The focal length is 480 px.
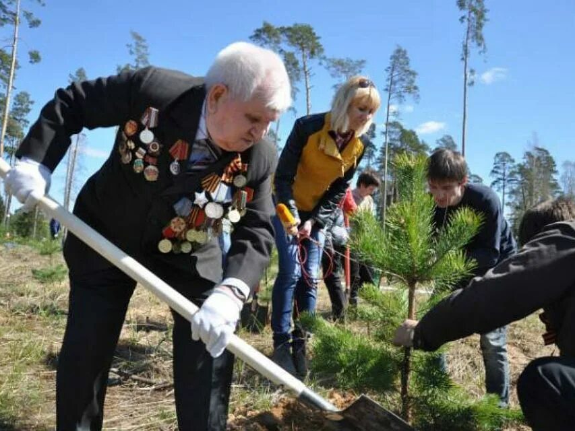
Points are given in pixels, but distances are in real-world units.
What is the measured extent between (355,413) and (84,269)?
3.89 feet

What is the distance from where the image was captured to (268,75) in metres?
1.62

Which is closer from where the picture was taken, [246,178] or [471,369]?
[246,178]

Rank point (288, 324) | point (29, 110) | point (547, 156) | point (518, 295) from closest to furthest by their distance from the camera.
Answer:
point (518, 295) < point (288, 324) < point (29, 110) < point (547, 156)

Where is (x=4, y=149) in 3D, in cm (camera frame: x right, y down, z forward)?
(-1672, -392, 2834)

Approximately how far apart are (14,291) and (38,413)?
3335 mm

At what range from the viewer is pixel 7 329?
363cm

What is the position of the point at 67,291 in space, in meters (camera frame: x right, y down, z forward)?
(-2.42, 0.84, 5.28)

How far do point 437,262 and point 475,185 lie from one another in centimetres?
92

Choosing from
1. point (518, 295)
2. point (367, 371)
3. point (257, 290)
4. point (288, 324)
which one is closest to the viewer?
point (518, 295)

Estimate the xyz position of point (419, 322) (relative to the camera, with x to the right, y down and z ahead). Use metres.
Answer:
(0.51, 0.41, 1.83)

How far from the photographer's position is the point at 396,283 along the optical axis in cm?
224

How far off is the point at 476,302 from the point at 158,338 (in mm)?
2777

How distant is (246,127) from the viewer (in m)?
1.66

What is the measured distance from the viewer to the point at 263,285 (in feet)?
19.0

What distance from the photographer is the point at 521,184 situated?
4174 centimetres

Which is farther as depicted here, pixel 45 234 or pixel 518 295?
pixel 45 234

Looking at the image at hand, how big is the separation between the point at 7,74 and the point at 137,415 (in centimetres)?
2554

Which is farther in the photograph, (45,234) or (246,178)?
(45,234)

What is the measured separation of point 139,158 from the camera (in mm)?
1784

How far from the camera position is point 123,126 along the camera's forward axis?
180cm

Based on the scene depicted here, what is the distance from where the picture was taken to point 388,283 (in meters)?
2.25

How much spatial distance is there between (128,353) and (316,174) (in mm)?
1814
